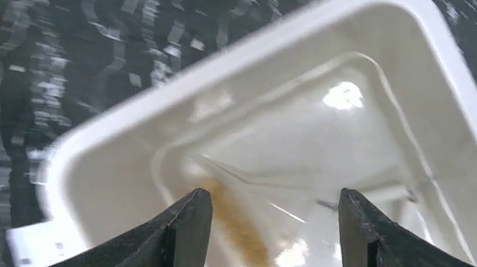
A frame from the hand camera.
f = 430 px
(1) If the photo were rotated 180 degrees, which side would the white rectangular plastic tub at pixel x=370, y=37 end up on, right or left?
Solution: left
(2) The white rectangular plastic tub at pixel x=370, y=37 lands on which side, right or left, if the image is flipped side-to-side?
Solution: left
